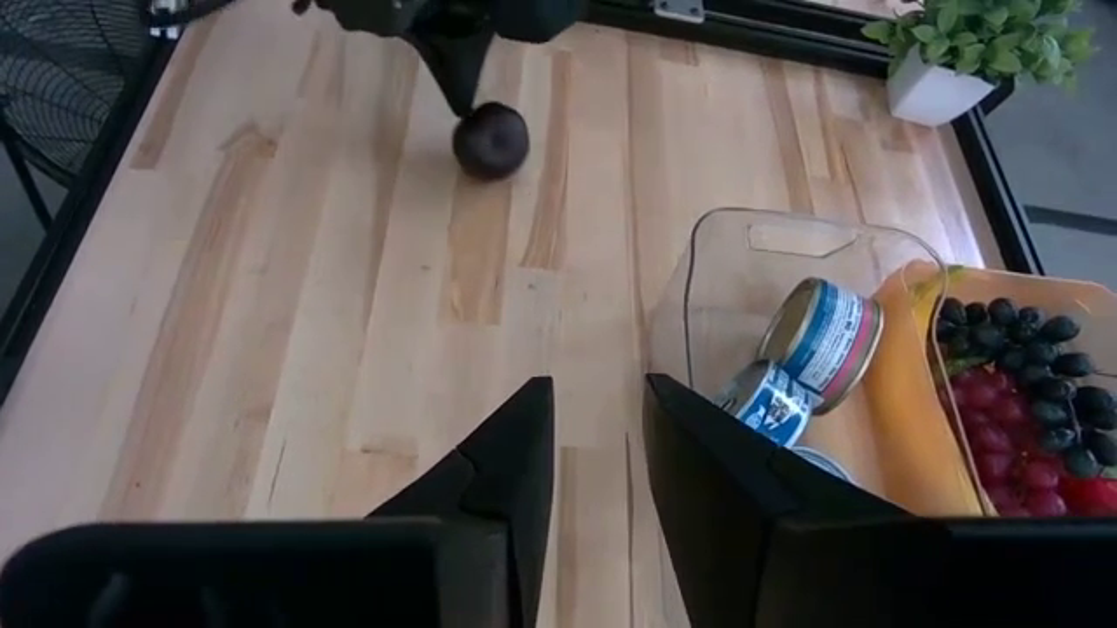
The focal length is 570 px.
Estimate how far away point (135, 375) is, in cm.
33.3
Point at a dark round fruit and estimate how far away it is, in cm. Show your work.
Position in the image: (491, 133)
Opposite edges: (452, 141), (527, 141)
Apparent size = 527 − 452 = 75 px
Physical size ≈ 5.5 cm
Depth = focal length × physical size / apparent size = 570 × 5.5 / 75 = 41.8 cm
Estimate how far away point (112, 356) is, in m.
0.336
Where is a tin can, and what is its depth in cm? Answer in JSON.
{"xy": [821, 341], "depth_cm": 33.8}
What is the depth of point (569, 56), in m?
0.521
